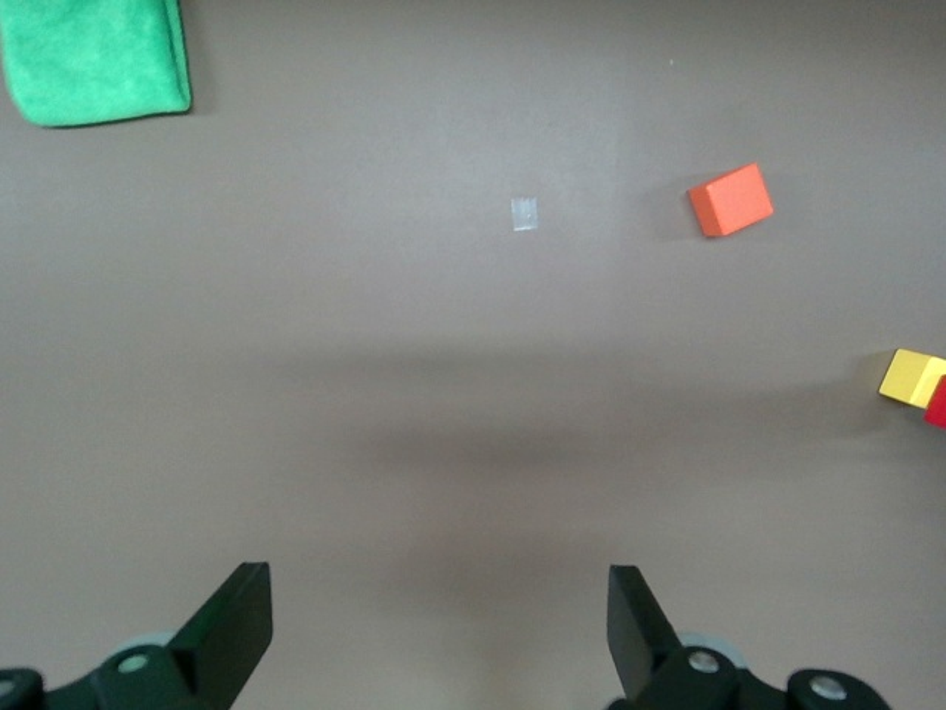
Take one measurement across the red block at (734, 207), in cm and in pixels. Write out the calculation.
Real size ≈ 5.0 cm
Edge pixels: (721, 176), (742, 227)
Size in pixels = √((742 - 721)² + (227 - 176)²) = 55 px
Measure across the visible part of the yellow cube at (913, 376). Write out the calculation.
Real size ≈ 5.1 cm
Edge pixels: (905, 403), (921, 354)
Size in pixels = √((921 - 905)² + (403 - 354)²) = 52 px
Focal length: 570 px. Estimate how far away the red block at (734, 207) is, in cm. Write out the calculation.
Depth = focal length · real size / size in pixels = 570 · 5.0 / 55 = 51.8 cm
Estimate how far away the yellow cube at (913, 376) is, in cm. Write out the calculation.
Depth = focal length · real size / size in pixels = 570 · 5.1 / 52 = 55.9 cm
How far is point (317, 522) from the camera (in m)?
0.63
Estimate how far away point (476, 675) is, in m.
0.67
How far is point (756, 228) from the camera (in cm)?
56.7
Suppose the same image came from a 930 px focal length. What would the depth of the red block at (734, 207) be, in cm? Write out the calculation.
Depth = focal length · real size / size in pixels = 930 · 5.0 / 55 = 84.5 cm
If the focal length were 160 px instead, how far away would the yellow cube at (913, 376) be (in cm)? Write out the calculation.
Depth = focal length · real size / size in pixels = 160 · 5.1 / 52 = 15.7 cm
